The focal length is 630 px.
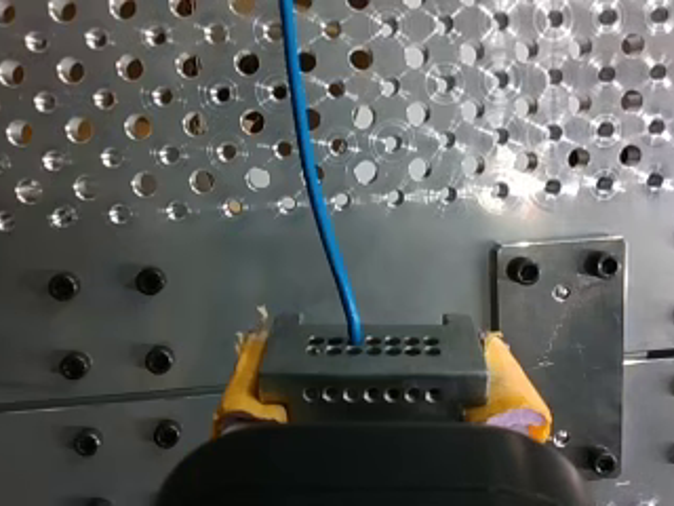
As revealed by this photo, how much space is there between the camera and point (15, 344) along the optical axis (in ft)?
0.79

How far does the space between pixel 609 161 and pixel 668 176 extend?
25mm

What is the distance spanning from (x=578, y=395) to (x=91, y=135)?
208 millimetres

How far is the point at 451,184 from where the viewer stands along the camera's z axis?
9.34 inches

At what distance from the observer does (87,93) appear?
22.6 cm

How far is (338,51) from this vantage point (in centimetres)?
22.8

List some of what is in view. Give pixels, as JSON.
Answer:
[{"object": "dark connector", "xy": [373, 357]}]

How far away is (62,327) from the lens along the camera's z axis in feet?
0.78

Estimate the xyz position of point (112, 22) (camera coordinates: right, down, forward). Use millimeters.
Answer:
(-76, -78, 223)

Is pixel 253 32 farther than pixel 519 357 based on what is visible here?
No

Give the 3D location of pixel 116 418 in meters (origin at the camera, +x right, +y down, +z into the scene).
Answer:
(-0.084, 0.063, 0.246)

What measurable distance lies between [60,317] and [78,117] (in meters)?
0.07

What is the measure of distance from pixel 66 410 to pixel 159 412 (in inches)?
1.34

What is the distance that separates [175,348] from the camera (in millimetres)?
242

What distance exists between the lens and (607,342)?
0.25 meters

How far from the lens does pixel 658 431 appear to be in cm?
25.8
